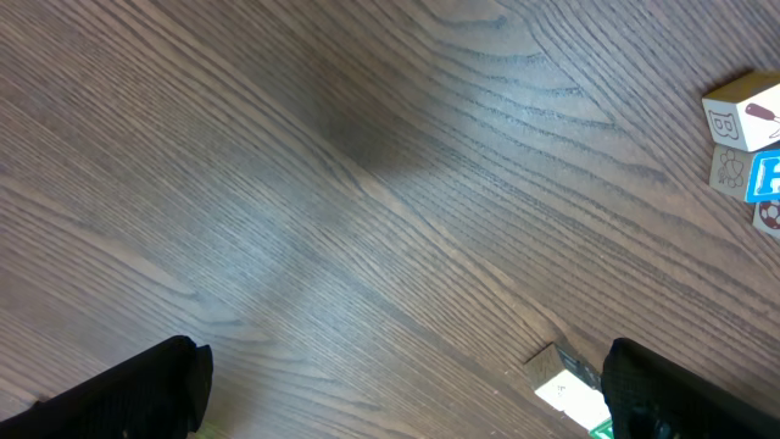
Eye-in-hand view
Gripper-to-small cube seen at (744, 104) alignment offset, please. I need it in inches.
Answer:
Right by 7.3 in, up by 1.4 in.
